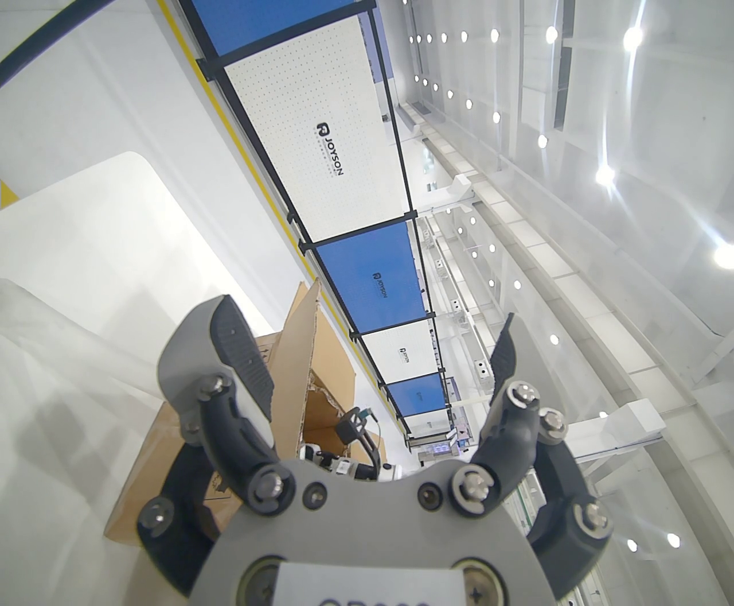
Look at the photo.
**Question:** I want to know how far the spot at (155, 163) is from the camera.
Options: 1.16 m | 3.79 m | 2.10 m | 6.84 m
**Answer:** 1.16 m

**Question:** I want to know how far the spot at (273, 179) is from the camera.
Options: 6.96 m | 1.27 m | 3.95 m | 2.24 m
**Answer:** 2.24 m

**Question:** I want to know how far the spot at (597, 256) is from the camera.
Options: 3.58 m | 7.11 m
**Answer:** 7.11 m

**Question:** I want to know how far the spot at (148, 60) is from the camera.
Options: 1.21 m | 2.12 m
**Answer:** 1.21 m

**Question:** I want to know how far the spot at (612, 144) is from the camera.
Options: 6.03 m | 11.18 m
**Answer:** 6.03 m

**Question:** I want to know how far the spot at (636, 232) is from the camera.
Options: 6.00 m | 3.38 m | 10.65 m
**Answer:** 6.00 m

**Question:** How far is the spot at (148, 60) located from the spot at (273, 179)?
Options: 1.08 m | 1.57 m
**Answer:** 1.08 m

